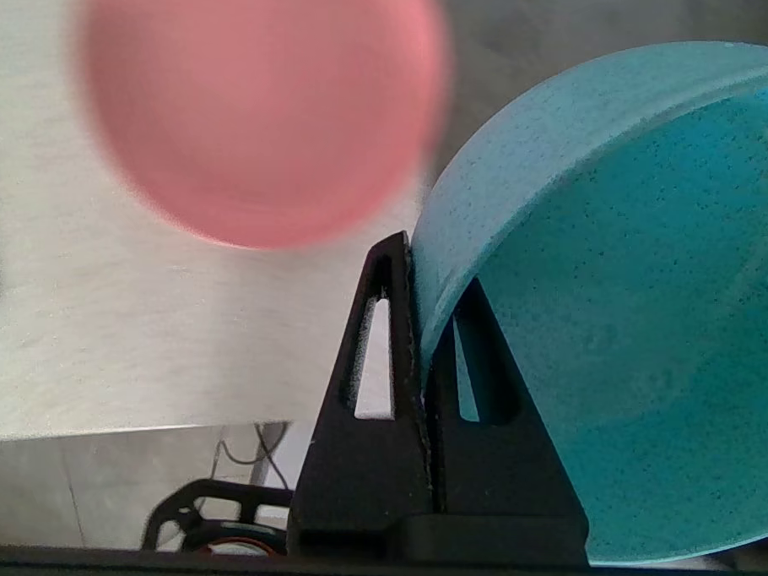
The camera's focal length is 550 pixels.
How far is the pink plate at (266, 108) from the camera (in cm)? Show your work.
Actual span ≈ 20.4 cm
Edge pixels: (93, 108), (442, 108)
Apparent span = 442 - 93 = 349 px
Distance from the camera = focal length · actual span / apparent span = 550 · 20.4 / 349 = 32.1 cm
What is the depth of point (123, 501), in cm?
146.9
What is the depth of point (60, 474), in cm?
142.2
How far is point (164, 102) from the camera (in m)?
0.325
